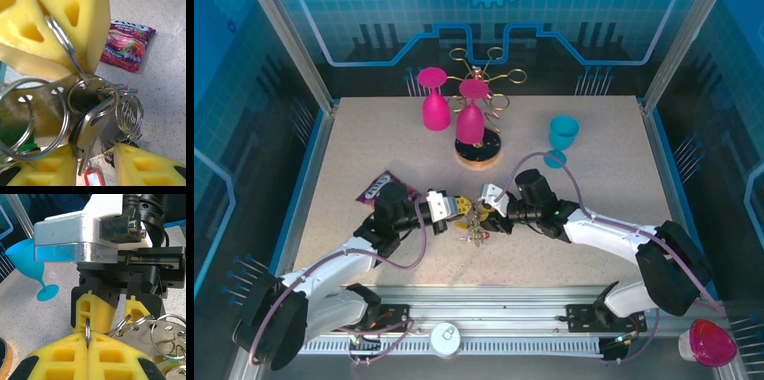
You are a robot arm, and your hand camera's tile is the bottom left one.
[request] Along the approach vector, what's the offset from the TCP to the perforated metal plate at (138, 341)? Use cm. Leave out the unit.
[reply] 1.6
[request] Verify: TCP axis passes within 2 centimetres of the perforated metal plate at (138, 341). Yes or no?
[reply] no
